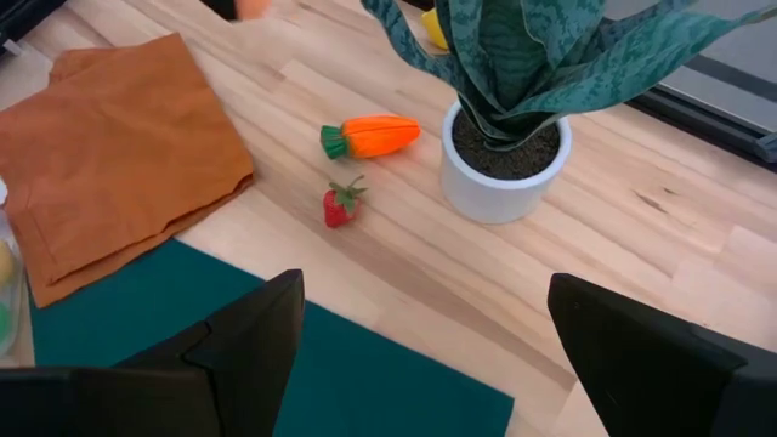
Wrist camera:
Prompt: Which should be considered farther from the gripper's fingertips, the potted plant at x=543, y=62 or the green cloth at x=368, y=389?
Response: green cloth

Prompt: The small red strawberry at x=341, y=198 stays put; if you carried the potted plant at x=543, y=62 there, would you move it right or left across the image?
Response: left

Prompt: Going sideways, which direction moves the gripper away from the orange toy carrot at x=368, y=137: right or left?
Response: right

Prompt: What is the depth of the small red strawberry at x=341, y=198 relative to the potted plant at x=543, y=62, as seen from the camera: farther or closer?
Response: farther

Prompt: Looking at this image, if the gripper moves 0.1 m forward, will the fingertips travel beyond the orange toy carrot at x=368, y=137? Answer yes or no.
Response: no

